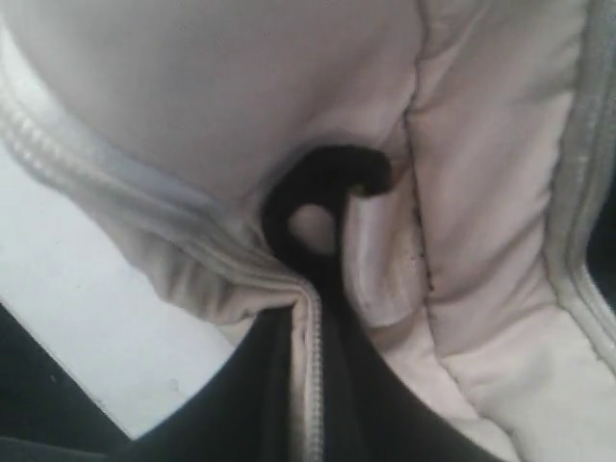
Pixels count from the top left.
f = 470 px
measured depth of the spot at pixel <137, 301> = 19 cm
depth difference (the spot at pixel <117, 410> farther than the spot at pixel <225, 414>) = 13 cm
farther of the spot at pixel <386, 446> and the spot at pixel <89, 243> = the spot at pixel <89, 243>
the spot at pixel <255, 448> range from camera = 6 cm
the spot at pixel <97, 277> distance from lens = 18 cm
